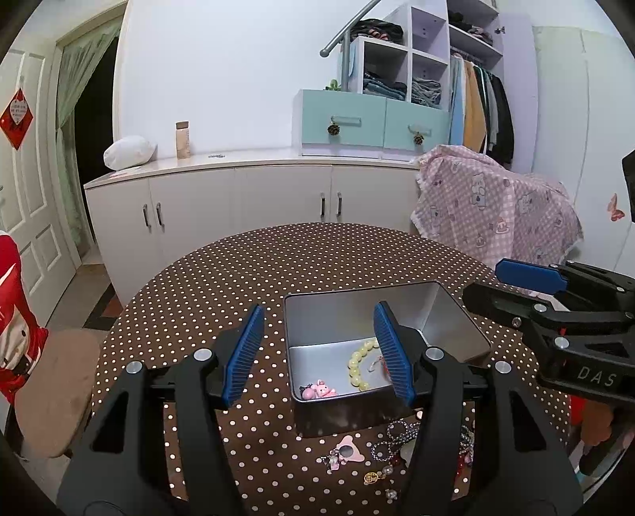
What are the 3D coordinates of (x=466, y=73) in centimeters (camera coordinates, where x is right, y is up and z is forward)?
(75.1, 91.4, 79.5)

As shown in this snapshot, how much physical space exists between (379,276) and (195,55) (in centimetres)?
144.6

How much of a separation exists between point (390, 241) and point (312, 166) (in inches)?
22.84

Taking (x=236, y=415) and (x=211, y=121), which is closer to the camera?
(x=236, y=415)

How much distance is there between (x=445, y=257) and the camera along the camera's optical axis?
1.249 feet

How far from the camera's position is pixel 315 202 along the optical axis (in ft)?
3.162

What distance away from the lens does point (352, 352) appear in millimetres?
215

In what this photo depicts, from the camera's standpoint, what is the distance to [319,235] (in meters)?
0.437

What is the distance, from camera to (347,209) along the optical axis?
1003mm

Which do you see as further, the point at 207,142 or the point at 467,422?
the point at 207,142

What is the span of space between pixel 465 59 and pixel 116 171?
208.4cm

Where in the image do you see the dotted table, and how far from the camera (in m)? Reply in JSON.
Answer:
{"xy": [278, 270], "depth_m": 0.338}

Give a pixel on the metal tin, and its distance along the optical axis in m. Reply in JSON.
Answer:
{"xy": [313, 417], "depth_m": 0.123}

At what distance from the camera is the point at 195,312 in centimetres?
25.1

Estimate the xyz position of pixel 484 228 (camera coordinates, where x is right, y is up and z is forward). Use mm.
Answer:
(593, 96, 723)

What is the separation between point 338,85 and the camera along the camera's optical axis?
0.988 meters

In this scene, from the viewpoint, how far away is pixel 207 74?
3.090 feet

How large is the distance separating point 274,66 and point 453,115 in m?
0.954

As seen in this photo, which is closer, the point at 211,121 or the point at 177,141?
the point at 177,141
